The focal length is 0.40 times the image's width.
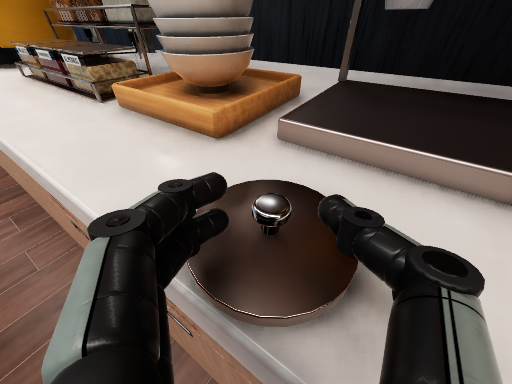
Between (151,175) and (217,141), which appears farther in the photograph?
(217,141)

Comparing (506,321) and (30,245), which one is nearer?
(506,321)

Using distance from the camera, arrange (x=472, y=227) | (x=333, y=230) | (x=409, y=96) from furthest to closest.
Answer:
(x=409, y=96), (x=472, y=227), (x=333, y=230)

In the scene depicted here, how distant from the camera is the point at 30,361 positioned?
33.75 inches

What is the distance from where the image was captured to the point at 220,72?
33.6 cm

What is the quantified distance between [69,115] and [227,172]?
0.336m

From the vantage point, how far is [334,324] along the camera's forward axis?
11.7 cm

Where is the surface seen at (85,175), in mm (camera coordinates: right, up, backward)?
(-180, 17, -229)

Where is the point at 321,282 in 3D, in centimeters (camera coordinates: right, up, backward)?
(3.7, -5.1, -12.3)

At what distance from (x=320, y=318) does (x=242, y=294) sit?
45mm

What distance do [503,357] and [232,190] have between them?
18.3cm

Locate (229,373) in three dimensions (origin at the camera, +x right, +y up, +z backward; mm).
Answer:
(-53, -360, -431)

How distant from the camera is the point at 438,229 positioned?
16.9 centimetres

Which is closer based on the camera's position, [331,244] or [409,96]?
[331,244]

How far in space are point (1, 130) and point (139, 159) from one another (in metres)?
0.256

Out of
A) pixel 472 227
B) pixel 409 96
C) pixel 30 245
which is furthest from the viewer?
pixel 30 245

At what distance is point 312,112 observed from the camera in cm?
28.7

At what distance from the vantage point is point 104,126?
331 mm

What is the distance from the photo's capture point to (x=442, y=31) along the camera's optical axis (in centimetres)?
128.9

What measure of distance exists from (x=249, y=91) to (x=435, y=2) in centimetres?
162.0

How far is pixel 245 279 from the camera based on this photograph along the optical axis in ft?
0.410

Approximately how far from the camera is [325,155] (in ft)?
0.848
